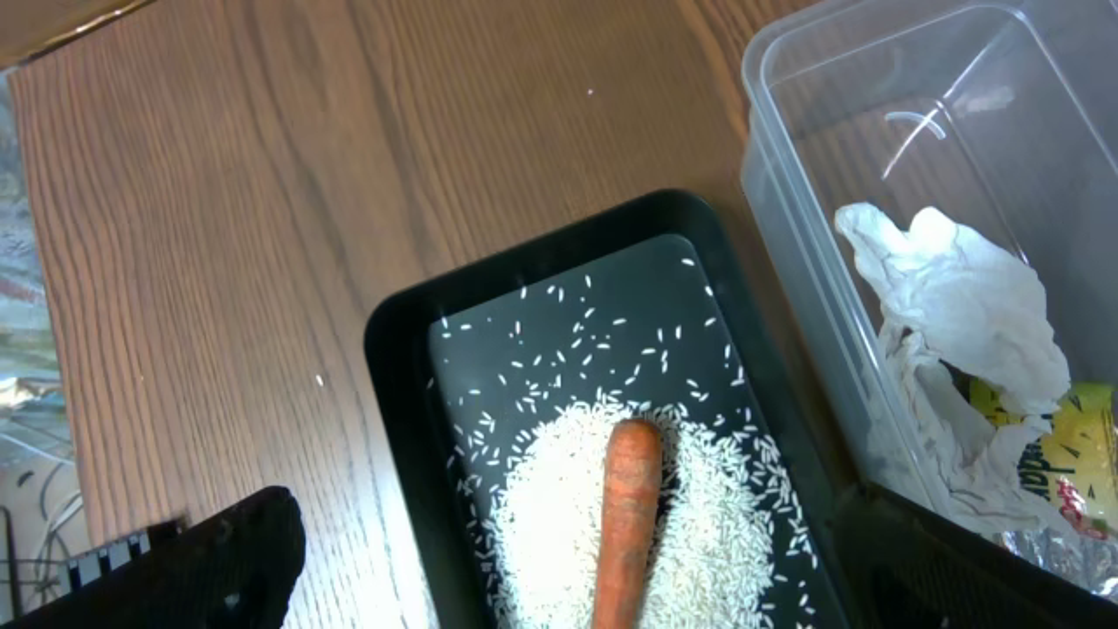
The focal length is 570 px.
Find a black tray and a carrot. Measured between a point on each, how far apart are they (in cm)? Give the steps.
Black tray: at (437, 360), depth: about 31.8 cm
Carrot: at (634, 462), depth: about 26.6 cm
Gap across the image: about 11.3 cm
Depth gap = 31.8 - 26.6 = 5.2 cm
Straight-line distance = sqrt(gap across the image^2 + depth gap^2) = sqrt(11.3^2 + 5.2^2) = 12.4 cm
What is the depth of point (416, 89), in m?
0.351
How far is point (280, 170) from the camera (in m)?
0.359
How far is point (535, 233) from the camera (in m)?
0.324
